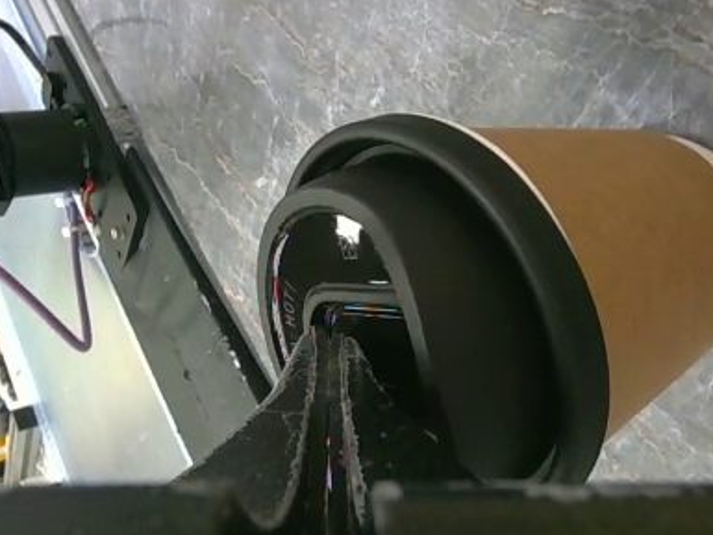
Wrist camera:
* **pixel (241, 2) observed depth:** 36 cm.
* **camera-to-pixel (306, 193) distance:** 14 cm.
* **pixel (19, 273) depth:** 83 cm.
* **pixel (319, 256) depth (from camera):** 15 cm.
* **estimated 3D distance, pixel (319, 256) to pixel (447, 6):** 14 cm.
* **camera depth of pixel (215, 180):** 41 cm.
